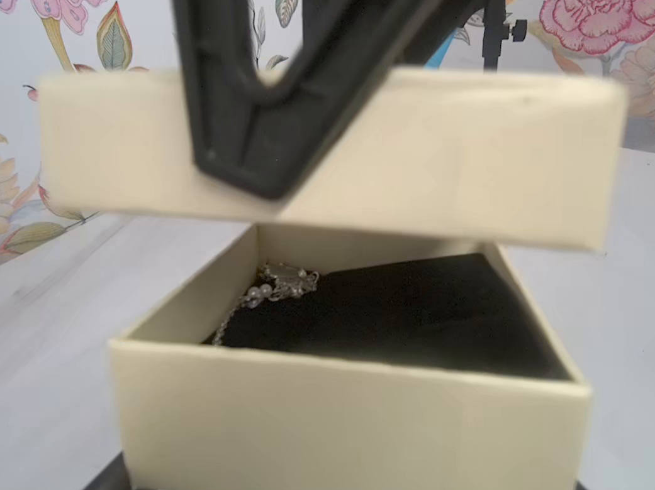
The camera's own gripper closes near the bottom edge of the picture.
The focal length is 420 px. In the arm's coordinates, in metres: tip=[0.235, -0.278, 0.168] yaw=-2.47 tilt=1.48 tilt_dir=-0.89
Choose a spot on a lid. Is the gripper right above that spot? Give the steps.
Lid: pixel (482, 156)
Going straight down, the gripper lands at: (336, 471)
Offset right in the image ≈ 0.028 m
Offset up in the image ≈ 0.000 m
Image right, in the arm's axes = (cos(yaw), sin(yaw)) = (cos(-2.47), sin(-2.47)) = (-0.783, -0.622)
Image up, in the arm's axes = (-sin(yaw), cos(yaw)) = (0.622, -0.783)
Move = offset right × image right + offset up × image up = 0.028 × (-0.783, -0.622) + 0.000 × (0.622, -0.783) = (-0.022, -0.017) m
Goal = tip + move = (0.235, -0.278) + (-0.022, -0.017) = (0.213, -0.295) m
Distance to move = √((-0.022)² + (-0.017)²) = 0.028 m
Lined up (within 0.02 m)? 0.028 ≥ 0.02, so no
